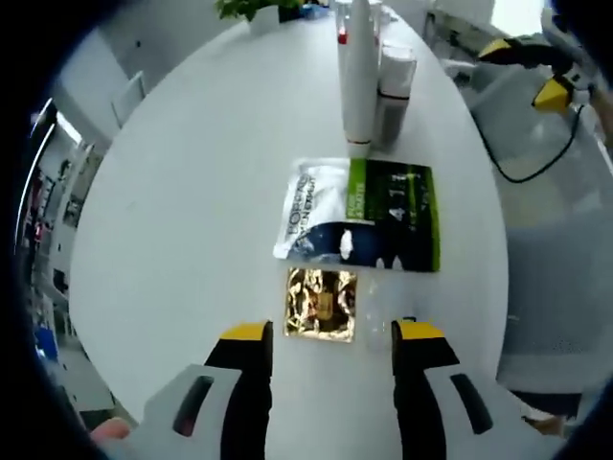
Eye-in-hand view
Query: Estimate the camera's range to the gold sachet @ (320,299). Report lengths in cm.
Result: 17.6 centimeters.
Query: Would the gold sachet @ (320,299) make it through a 3 centimeters-wide passage?
Result: no
